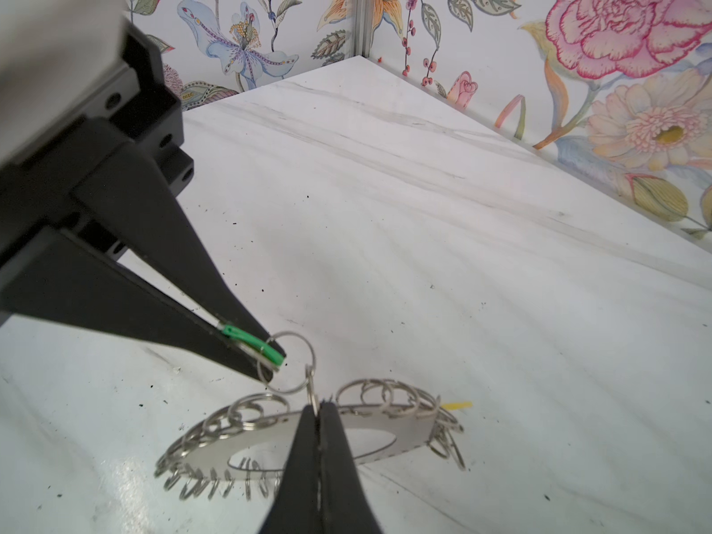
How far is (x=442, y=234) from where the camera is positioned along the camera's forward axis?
1.202 ft

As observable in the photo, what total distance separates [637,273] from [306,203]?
366mm

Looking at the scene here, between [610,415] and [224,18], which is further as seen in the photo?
[224,18]

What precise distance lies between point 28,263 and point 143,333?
0.03 m

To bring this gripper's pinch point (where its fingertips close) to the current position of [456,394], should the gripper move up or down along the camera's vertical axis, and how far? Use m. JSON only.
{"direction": "down", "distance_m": 0.052}

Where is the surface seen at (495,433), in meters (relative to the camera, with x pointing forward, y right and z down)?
(0.254, 0.105, 0.120)

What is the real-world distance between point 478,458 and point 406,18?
66.9 centimetres

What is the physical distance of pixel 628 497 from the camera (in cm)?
24.2

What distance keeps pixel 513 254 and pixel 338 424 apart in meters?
0.33

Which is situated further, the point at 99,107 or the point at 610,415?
the point at 610,415

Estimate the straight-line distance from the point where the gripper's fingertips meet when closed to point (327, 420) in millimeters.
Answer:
14

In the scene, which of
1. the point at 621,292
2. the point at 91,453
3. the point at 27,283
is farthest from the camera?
the point at 621,292

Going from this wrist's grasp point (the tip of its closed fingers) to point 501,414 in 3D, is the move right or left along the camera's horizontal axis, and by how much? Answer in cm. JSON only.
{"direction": "right", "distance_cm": 12.7}

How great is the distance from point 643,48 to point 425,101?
26.9 cm

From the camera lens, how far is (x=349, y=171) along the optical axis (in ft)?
1.38

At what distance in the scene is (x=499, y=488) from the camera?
0.770 feet

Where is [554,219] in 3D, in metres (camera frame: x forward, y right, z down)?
(0.394, 0.235, -0.056)

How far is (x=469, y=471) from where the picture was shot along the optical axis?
23.8 centimetres

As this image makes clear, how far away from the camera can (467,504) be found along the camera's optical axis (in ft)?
0.74

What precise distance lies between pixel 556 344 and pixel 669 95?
30.5cm

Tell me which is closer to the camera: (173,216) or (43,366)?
(173,216)

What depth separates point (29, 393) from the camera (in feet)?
0.75

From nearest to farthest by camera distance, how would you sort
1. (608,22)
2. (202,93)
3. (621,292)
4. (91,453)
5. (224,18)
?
1. (91,453)
2. (621,292)
3. (608,22)
4. (224,18)
5. (202,93)

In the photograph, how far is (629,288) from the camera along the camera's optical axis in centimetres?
34.3

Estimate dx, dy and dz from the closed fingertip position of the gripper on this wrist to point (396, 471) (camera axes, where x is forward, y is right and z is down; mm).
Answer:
(137, 41, 94)

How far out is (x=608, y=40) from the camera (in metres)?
0.39

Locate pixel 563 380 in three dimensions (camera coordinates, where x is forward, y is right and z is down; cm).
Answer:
(28.4, 17.2, 8.9)
